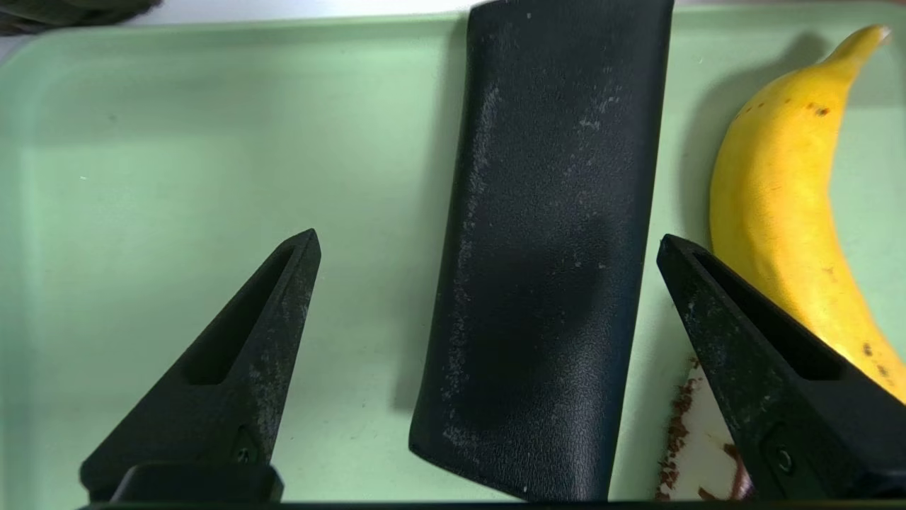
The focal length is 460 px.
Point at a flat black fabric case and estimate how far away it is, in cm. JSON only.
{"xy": [544, 248], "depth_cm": 15.0}
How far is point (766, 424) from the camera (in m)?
0.080
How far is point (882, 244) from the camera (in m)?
0.191
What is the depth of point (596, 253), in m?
0.150
